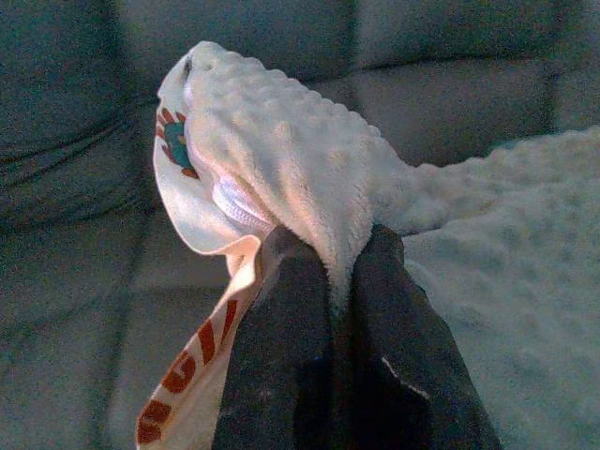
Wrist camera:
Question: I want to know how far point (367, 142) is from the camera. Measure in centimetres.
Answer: 12.8

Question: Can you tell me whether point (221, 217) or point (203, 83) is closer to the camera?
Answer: point (221, 217)

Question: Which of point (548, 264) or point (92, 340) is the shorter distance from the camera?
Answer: point (548, 264)

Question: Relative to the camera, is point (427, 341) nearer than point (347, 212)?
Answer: yep

